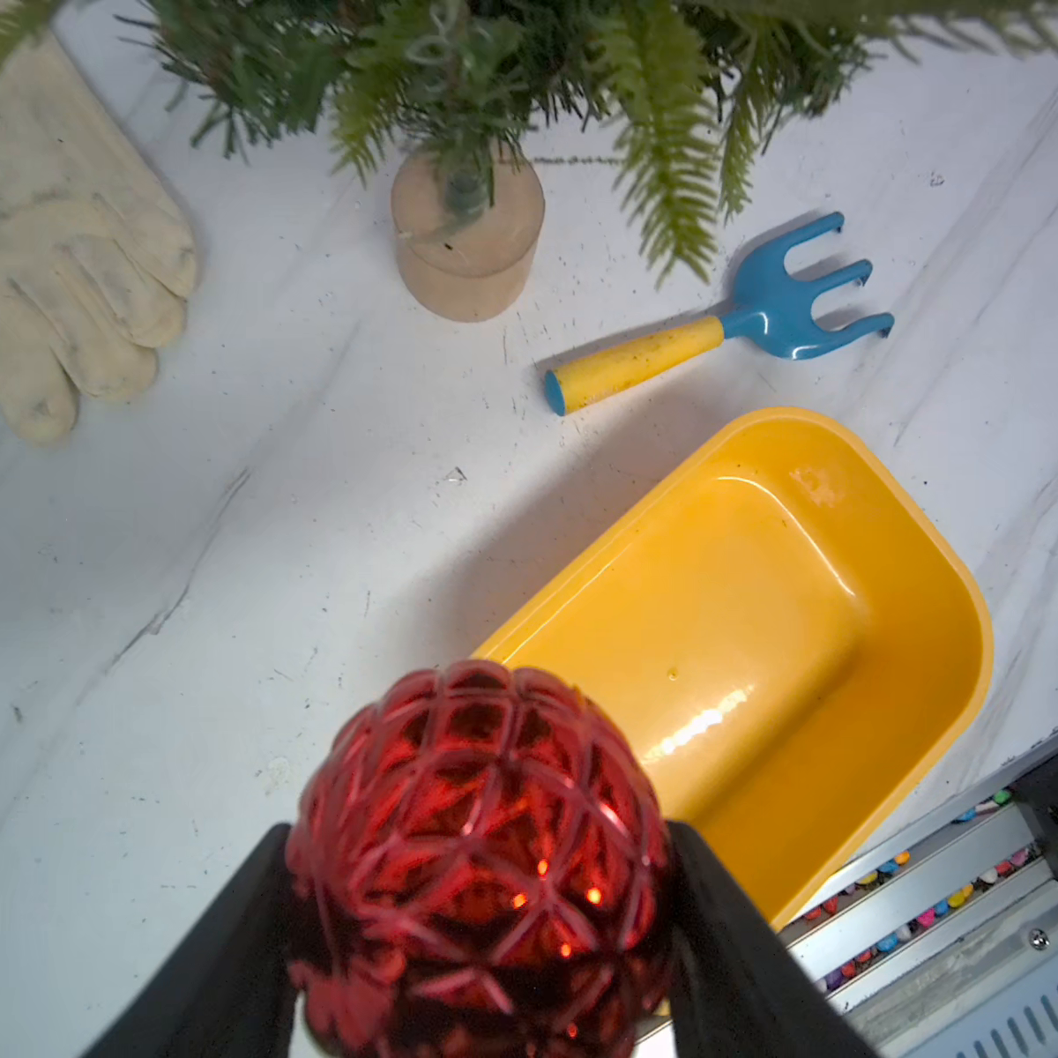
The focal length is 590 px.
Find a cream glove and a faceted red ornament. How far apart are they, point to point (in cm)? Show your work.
Cream glove: pixel (9, 189), depth: about 32.8 cm
Faceted red ornament: pixel (479, 853), depth: about 7.1 cm
Difference across the image: about 33.6 cm
Depth difference = 32.8 - 7.1 = 25.7 cm
Distance = sqrt(difference across the image^2 + depth difference^2) = sqrt(33.6^2 + 25.7^2) = 42.3 cm
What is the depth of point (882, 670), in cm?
32.1
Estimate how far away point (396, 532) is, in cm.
32.6
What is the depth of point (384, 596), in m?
0.322
